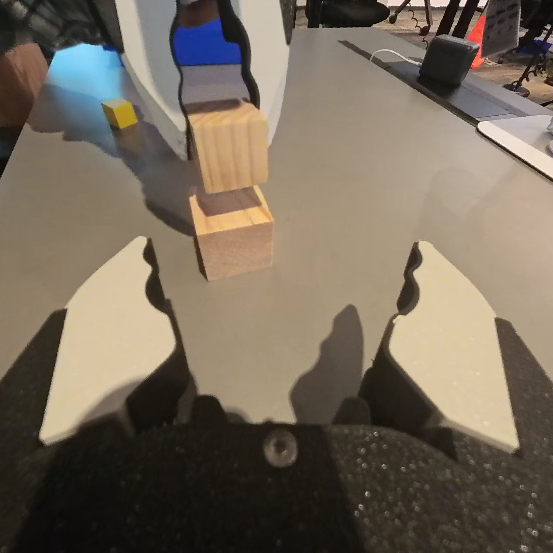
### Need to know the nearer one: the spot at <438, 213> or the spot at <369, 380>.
the spot at <369, 380>

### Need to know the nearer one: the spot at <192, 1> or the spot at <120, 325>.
the spot at <120, 325>

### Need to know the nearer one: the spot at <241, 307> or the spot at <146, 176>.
the spot at <241, 307>

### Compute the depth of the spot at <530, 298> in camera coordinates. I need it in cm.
21.6 cm

